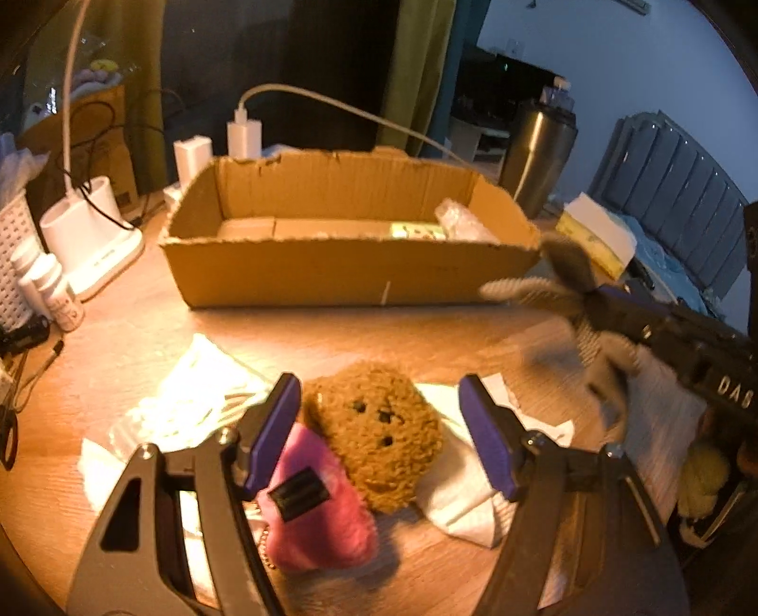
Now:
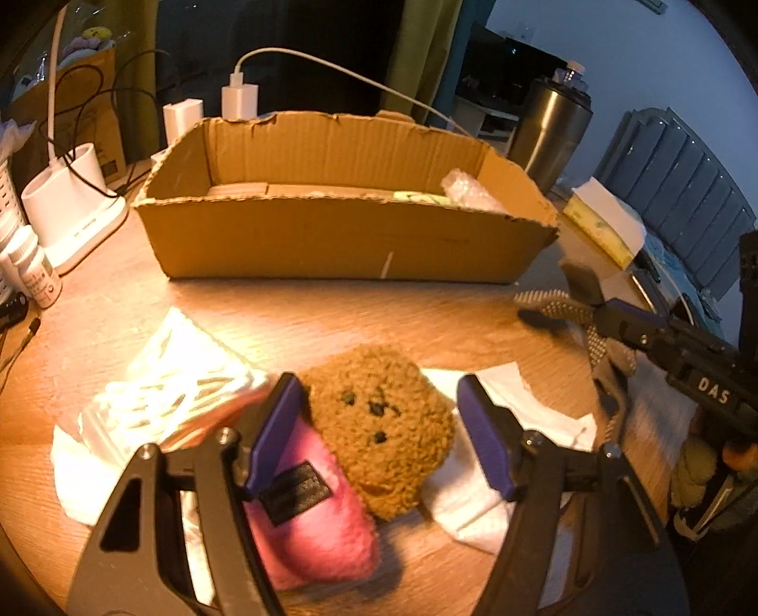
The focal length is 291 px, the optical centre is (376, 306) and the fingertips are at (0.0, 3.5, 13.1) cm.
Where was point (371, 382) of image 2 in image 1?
[379, 394]
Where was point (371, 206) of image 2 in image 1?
[369, 244]
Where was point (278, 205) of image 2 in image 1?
[288, 245]
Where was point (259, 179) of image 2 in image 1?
[266, 214]
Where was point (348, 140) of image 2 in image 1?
[347, 177]
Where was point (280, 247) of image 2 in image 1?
[290, 280]
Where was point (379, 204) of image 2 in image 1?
[376, 242]
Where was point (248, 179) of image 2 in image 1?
[257, 213]
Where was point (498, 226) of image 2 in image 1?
[483, 254]
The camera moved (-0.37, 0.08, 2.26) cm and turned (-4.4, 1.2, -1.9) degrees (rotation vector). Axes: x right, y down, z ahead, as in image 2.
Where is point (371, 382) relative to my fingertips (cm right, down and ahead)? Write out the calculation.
In image 1: (379, 394)
Lens distortion: small
With the camera's turn undone = (379, 394) rotated by (4.4, -1.2, 1.9) degrees = (370, 370)
Disparity in y = 370 - 382 = -12 px
Pixels from centre = 370 - 306 = 64 px
Depth = (focal length · move down - pixels from centre · move ahead) / disparity = (291 · 0.08 - 64 · 2.26) / (-12) = (23.28 - 144.64) / (-12) = -121.36 / (-12) = 10.1 cm
Right of the camera = (x - centre x) · depth / focal length = (371 - 376) · 10.1 / 291 = -0.2 cm
Down from the camera = (y - centre y) · depth / focal length = (382 - 306) · 10.1 / 291 = 2.6 cm
Offset = (right, down, depth) - fingertips = (-0.2, 2.6, 10.1) - (0.0, 3.5, 13.1) = (-0.2, -0.9, -3.0) cm
If I closed now, would that point be between the fingertips? maybe
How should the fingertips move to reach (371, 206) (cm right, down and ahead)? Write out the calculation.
In image 1: (369, 244)
Lens distortion: too large to triangulate
Depth by eye ≈ 13.1 cm
Right of the camera ≈ -0.3 cm
Down from the camera ≈ -4.7 cm
Offset = (right, down, depth) - fingertips = (-0.3, -4.7, 13.1) - (0.0, 3.5, 13.1) = (-0.3, -8.2, 0.0) cm
If I closed now, would that point be between the fingertips? no
